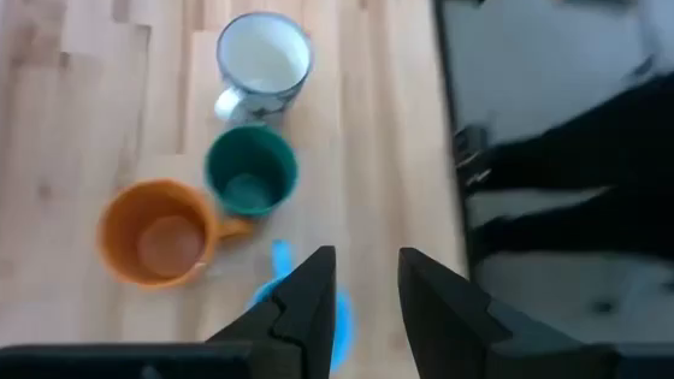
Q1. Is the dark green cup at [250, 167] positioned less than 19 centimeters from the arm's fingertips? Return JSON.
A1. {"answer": false}

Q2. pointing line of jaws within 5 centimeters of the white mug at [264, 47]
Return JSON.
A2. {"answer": false}

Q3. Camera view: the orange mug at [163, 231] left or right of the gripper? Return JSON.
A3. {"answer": "left"}

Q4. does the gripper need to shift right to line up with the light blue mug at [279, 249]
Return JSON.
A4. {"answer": false}

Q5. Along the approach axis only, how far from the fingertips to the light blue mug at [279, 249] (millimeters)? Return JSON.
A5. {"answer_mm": 208}

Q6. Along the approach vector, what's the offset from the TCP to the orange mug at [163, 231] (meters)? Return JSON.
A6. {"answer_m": 0.256}

